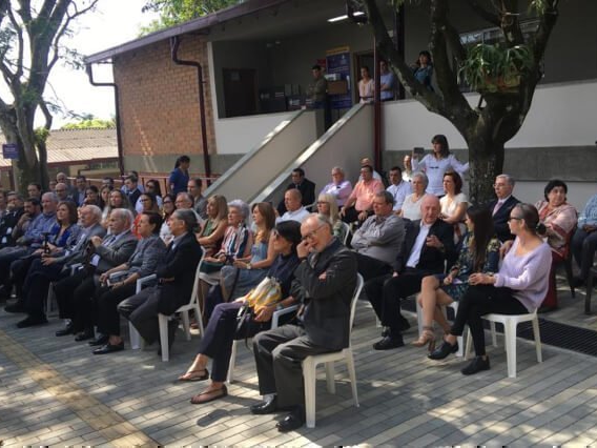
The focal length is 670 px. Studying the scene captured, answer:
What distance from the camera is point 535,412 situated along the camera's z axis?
175 inches

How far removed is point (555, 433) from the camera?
4.13 metres

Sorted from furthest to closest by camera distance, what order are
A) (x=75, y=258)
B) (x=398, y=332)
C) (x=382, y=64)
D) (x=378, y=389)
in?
1. (x=382, y=64)
2. (x=75, y=258)
3. (x=398, y=332)
4. (x=378, y=389)

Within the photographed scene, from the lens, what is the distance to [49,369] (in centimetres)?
625

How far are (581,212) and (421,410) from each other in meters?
4.93

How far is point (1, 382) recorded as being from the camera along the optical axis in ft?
19.7

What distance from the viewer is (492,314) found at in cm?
523

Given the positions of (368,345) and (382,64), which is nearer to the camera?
(368,345)

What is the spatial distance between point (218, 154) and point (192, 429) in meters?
12.0

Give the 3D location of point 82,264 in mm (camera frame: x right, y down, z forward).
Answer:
(-2452, 460, 7676)

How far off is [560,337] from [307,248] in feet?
8.84

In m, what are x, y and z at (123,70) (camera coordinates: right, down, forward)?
(-5.02, -4.40, 19.37)

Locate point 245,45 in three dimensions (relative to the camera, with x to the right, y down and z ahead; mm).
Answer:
(-1317, -4432, 16653)

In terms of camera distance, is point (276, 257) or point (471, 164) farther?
point (471, 164)

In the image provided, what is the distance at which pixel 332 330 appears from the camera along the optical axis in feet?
14.9

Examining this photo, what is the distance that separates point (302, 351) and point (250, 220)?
3.58 meters

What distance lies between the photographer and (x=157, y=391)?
5.43 m

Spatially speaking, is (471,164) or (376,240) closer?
(376,240)

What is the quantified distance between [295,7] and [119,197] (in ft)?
20.1

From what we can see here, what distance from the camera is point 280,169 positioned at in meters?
13.2

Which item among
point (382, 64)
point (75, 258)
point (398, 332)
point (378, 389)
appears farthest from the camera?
point (382, 64)

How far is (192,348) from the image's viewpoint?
6498 millimetres

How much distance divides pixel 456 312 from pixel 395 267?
1.13m
